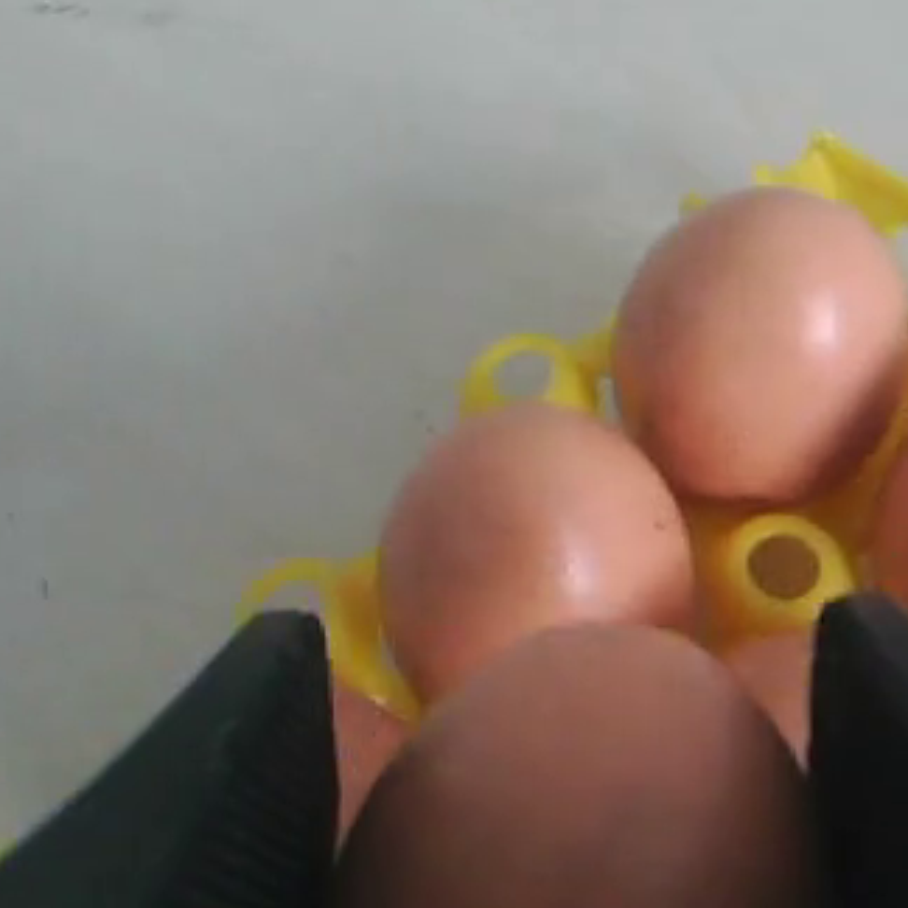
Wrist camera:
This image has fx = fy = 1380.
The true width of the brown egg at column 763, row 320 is 40 mm.
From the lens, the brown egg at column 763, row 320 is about 179 mm away.
